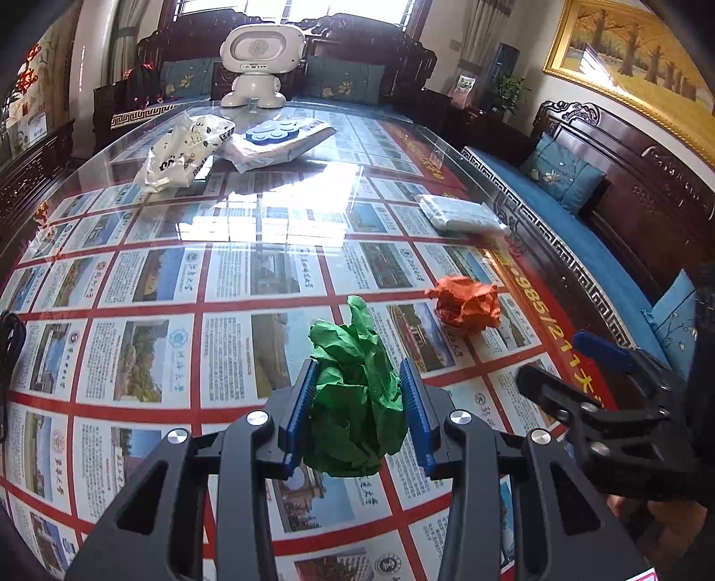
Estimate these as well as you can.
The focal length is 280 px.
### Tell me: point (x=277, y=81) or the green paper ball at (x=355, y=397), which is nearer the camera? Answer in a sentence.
The green paper ball at (x=355, y=397) is nearer the lens.

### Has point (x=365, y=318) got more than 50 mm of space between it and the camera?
Yes

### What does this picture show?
A gripper's two jaws are on either side of a piece of crumpled green paper over a shiny table in a room with carved wooden furniture.

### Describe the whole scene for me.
A long, glossy table covered with a grid of printed pictures and text stretches across a room with carved dark wood seating and blue cushions. Crumpled paper and some plastic packages lie on the table, and a white device with a screen-like head stands at the far end. A gripper reaches in from the near side, and a gold-framed painting of trees hangs on the right wall.

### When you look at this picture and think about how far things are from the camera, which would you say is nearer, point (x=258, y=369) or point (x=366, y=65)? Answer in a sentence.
Pretty sure it's point (x=258, y=369).

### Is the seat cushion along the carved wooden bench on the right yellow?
No, it's blue.

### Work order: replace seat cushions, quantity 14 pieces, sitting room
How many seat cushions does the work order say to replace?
The work order says to replace 14 pieces.

